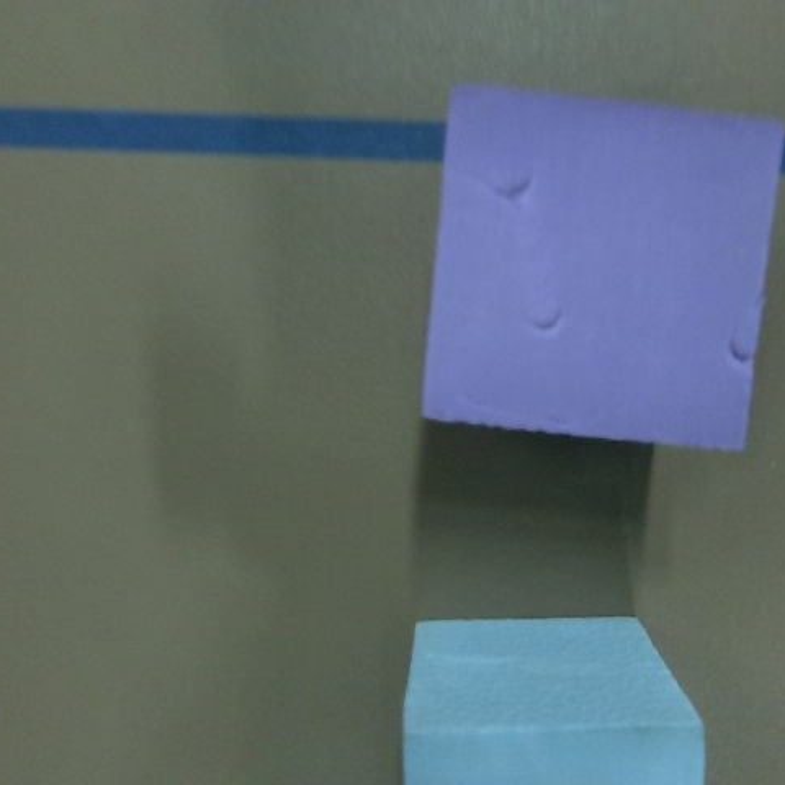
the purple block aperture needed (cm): 5.9
